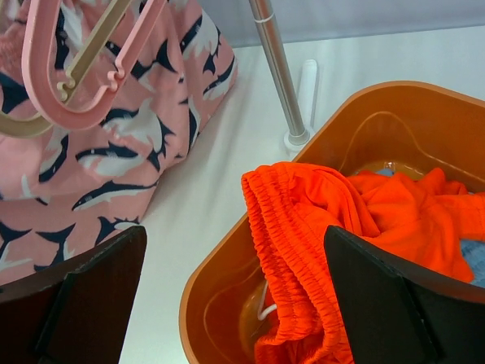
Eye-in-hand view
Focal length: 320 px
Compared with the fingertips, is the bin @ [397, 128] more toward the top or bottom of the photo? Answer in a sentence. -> The bin @ [397, 128] is nearer the top of the photo than the fingertips.
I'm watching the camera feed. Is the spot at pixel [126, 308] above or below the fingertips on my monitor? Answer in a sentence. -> The spot at pixel [126, 308] appears below the fingertips in the photo.
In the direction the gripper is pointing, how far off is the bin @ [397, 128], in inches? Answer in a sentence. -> The forward distance from the fingertips along the tool axis to the bin @ [397, 128] is 9.6 in.
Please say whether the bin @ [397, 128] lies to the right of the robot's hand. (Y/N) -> Y
